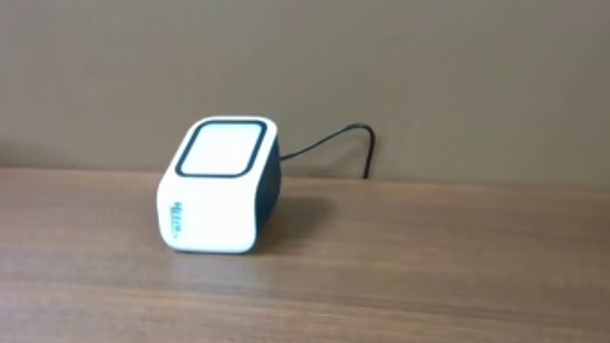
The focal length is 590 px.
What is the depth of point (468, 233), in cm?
52.6
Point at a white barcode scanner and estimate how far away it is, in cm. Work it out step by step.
Pixel: (219, 190)
Edge pixels: (162, 181), (279, 187)
Size in the image = sqrt((279 - 162)^2 + (187 - 181)^2) = 117 px
Actual size: about 10.3 cm
Distance = focal length * actual size / size in the image = 590 * 10.3 / 117 = 51.9 cm
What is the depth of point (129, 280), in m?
0.48
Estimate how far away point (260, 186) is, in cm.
50.6
